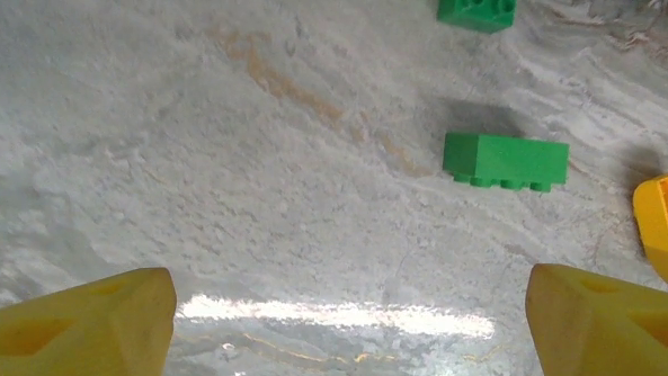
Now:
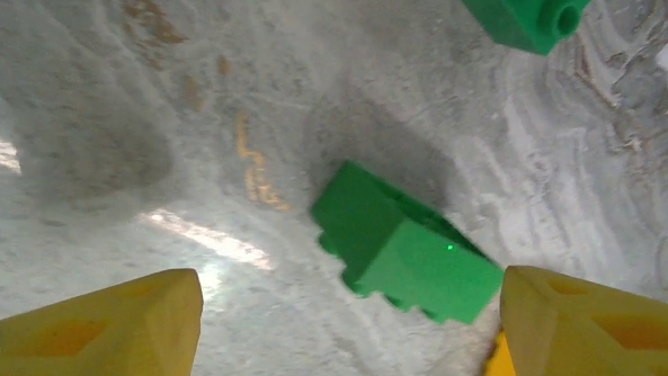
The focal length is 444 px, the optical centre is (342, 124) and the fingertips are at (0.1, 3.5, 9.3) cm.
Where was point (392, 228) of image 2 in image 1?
[477, 142]
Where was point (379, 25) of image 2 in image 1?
[422, 60]
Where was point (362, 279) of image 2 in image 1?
[476, 174]
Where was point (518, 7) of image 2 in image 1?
[479, 14]
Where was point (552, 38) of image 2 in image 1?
[506, 17]
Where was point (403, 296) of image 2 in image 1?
[510, 177]
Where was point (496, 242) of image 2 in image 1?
[578, 144]
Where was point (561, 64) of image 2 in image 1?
[540, 22]
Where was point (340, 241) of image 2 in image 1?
[461, 168]
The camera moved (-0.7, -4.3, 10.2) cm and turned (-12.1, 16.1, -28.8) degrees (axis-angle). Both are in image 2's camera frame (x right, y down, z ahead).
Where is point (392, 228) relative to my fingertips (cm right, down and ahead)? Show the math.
Same point in image 1: (477, 142)
Lens distortion: small
Without the rotation = (477, 142) rotated by (12.1, -16.1, 28.8) degrees = (352, 83)
Parallax in y = 83 - 228 = -145 px
Pixels from centre = 83 - 124 = -41 px
Depth = (focal length × move down - pixels from centre × move ahead) / parallax = (444 × (-4.3) - (-41) × 10.2) / (-145) = (-1909.2 - (-418.2)) / (-145) = -1491 / (-145) = 10.3 cm
Right of the camera = (x - centre x) × depth / focal length = (392 - 342) × 10.3 / 444 = 1.2 cm
Down from the camera = (y - centre y) × depth / focal length = (228 - 124) × 10.3 / 444 = 2.4 cm
Offset = (right, down, depth) - fingertips = (1.2, 2.4, 10.3) - (0.1, 3.5, 9.3) = (1.1, -1.1, 1.0) cm
Between the fingers? maybe
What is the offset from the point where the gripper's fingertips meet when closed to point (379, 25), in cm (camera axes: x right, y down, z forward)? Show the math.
Same point in image 1: (422, 60)
Lens distortion: small
Without the rotation = (422, 60) rotated by (12.1, -16.1, 28.8) degrees = (347, -17)
Parallax in y = -17 - 25 = -42 px
Pixels from centre = -17 - 124 = -141 px
Depth = (focal length × move down - pixels from centre × move ahead) / parallax = (444 × (-4.3) - (-141) × 10.2) / (-42) = (-1909.2 - (-1438.2)) / (-42) = -471 / (-42) = 11.2 cm
Right of the camera = (x - centre x) × depth / focal length = (379 - 342) × 11.2 / 444 = 0.9 cm
Down from the camera = (y - centre y) × depth / focal length = (25 - 124) × 11.2 / 444 = -2.5 cm
Offset = (right, down, depth) - fingertips = (0.9, -2.5, 11.2) - (0.1, 3.5, 9.3) = (0.8, -6.0, 1.9) cm
Between the fingers? no
